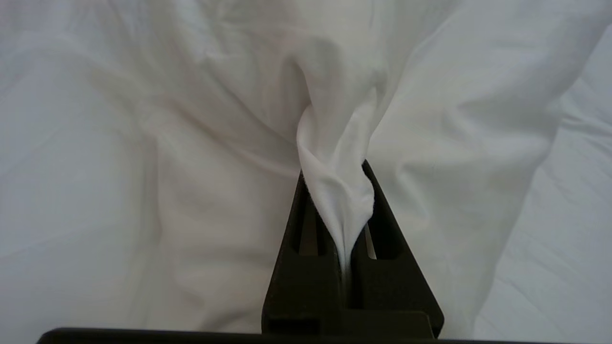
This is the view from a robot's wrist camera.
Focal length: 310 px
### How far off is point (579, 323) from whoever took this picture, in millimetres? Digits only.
200

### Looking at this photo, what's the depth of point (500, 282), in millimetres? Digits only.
208

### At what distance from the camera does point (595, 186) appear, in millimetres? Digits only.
254

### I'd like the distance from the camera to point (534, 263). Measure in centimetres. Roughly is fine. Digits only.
22

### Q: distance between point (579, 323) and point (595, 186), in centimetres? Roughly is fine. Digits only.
12

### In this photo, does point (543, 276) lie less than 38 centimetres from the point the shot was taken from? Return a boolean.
True

